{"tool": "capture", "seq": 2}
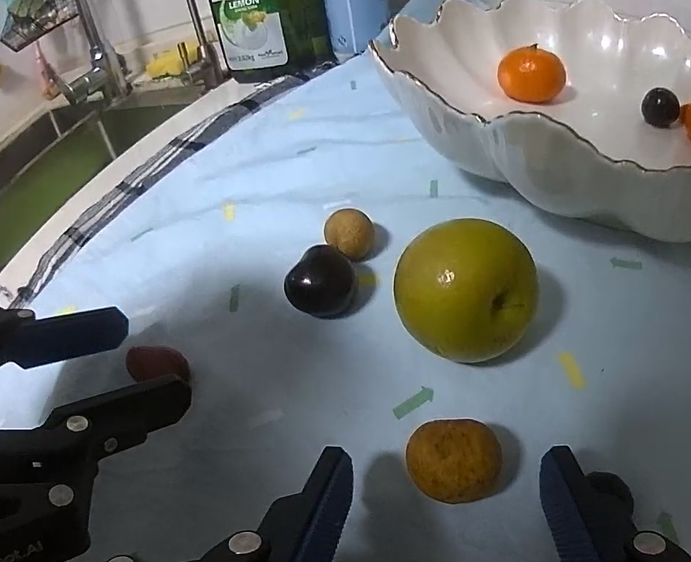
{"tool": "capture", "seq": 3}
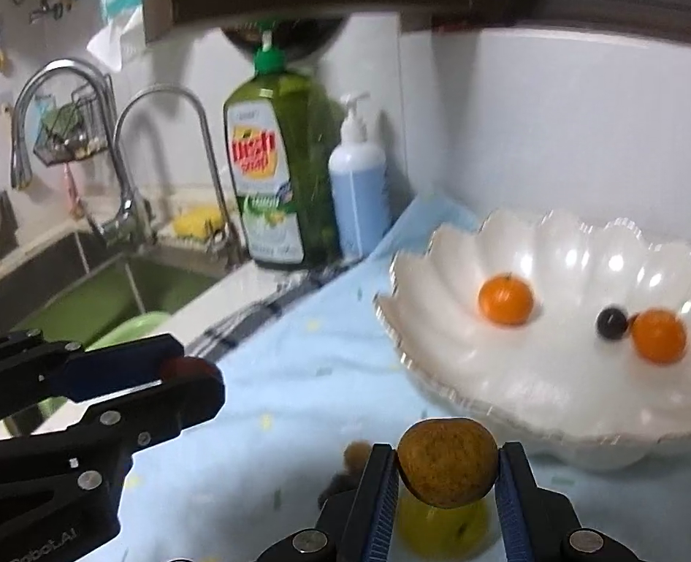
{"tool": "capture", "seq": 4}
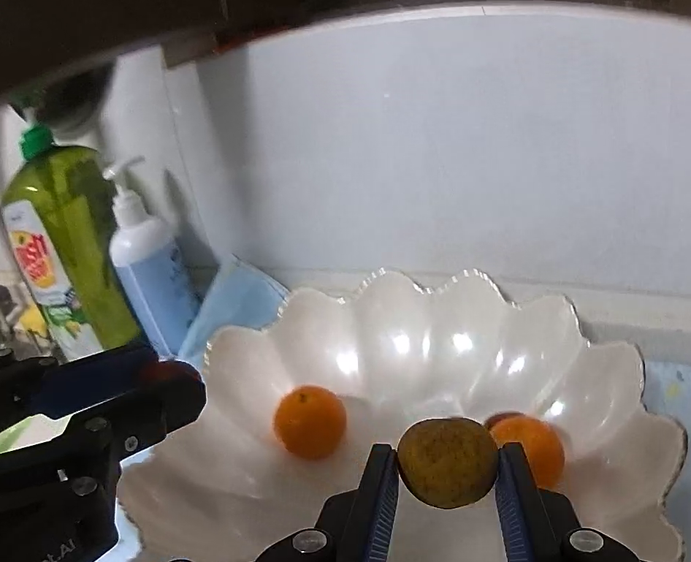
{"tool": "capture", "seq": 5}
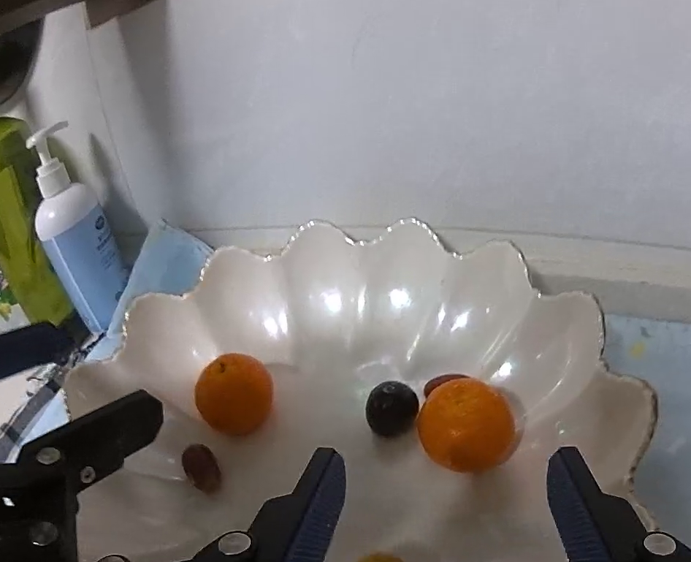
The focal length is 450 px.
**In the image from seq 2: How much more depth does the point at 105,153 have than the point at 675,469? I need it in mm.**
About 578 mm.

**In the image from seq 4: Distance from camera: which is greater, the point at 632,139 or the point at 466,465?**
The point at 632,139.

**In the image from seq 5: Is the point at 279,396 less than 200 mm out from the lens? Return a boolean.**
False

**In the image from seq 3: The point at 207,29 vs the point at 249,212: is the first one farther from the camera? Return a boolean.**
False

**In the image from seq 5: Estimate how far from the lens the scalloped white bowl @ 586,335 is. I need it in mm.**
About 182 mm.

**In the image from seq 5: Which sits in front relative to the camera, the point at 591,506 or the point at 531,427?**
The point at 591,506.

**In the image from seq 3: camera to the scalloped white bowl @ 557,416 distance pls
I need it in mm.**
About 259 mm.

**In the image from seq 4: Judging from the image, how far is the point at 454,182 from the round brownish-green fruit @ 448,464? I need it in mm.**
About 218 mm.

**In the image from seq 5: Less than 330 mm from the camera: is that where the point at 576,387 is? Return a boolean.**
True

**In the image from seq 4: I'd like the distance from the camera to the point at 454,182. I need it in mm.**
About 284 mm.

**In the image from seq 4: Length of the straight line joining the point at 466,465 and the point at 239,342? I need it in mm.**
About 222 mm.

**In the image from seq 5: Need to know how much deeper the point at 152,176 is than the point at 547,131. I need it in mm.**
About 109 mm.

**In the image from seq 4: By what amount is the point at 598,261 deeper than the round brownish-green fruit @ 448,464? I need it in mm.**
About 167 mm.

